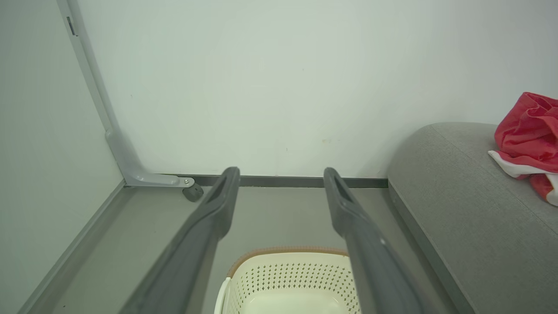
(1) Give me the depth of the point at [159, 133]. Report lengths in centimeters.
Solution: 65.2 cm
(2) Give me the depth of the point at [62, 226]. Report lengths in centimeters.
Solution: 46.0 cm
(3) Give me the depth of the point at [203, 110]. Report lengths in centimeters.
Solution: 61.8 cm
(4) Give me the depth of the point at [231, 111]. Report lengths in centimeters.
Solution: 62.6 cm
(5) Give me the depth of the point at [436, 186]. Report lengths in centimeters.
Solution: 54.8 cm
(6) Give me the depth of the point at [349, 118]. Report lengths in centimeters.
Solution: 66.8 cm
